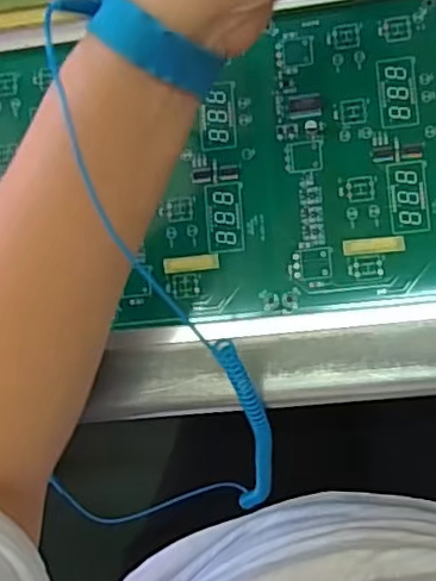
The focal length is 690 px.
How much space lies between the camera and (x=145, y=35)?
278mm

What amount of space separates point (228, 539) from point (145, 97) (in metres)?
0.325

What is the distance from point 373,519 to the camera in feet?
1.450

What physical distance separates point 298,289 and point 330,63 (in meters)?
0.131

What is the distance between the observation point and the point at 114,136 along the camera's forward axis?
0.289 metres

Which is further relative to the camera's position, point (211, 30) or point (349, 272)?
point (349, 272)

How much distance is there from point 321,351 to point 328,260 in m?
0.053

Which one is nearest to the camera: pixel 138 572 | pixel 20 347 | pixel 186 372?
pixel 20 347

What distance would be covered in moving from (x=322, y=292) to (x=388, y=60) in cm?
13.7

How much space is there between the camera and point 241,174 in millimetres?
395

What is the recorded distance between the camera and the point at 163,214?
398 mm

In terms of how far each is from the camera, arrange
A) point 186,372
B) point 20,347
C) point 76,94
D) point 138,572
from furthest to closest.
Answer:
point 138,572 → point 186,372 → point 20,347 → point 76,94

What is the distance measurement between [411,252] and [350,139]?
0.073 meters

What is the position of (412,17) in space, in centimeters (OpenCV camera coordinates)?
(11.1, -15.4, 38.9)

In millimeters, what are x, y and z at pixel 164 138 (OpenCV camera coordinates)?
(-22, -65, 305)

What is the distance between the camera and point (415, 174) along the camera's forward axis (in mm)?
372

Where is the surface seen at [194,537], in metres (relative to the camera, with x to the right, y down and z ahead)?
(-0.017, 0.183, 0.502)

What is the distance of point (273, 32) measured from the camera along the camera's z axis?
1.335 feet

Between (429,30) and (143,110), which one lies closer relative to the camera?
(143,110)

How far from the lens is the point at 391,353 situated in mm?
348

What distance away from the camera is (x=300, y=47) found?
400 mm

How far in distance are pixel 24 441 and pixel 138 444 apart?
0.708m

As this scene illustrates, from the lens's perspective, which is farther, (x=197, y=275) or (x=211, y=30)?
(x=197, y=275)
